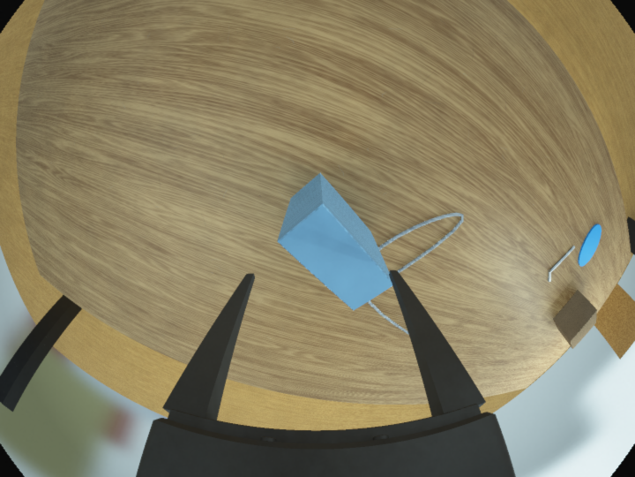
How far does the box near (333, 244) lie from the point of view of this shot? A rough figure will do. 0.14 m
Is the gap between the camera and the surface at (287, 412) smaller than 5 m? Write 1 for yes and 0 for no. 1
Need depth of the coaster near (582, 247) from the camera. A rough figure will do. 0.25 m
Along the viewing direction, how far away is the surface at (502, 84)? A rough figure will do. 0.16 m
How much distance lies between the surface at (419, 111) and the coaster near (582, 247), point to point? A rough figure will do. 0.46 m
How much distance separates the camera from the hex key near (558, 262)? A rough figure will do. 0.26 m
